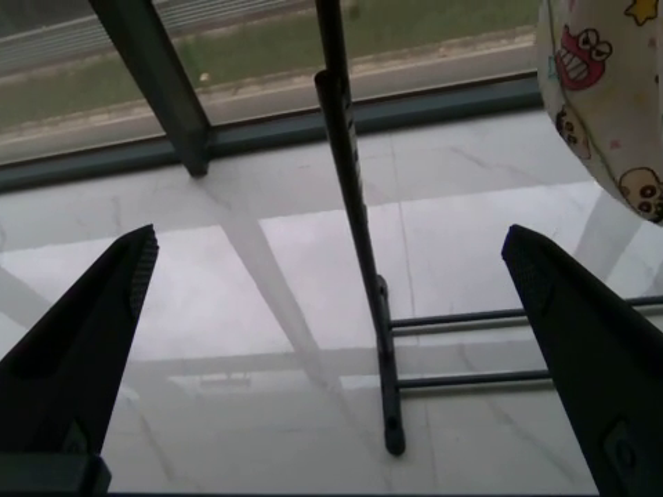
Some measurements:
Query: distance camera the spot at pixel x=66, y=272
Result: 1306 millimeters.
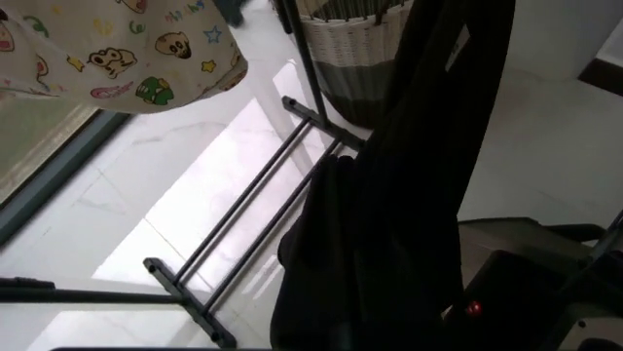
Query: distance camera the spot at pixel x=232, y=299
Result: 955 millimeters.
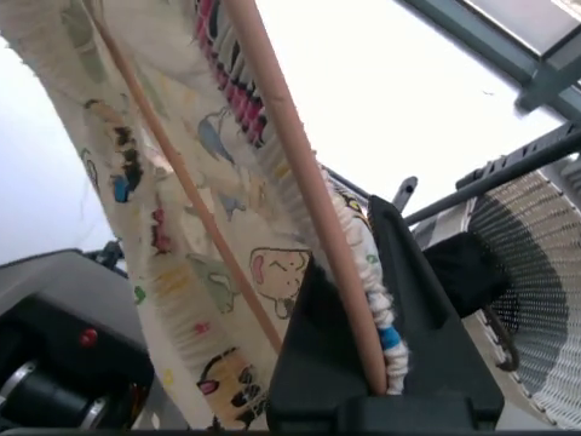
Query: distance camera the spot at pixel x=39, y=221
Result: 1028 millimeters.
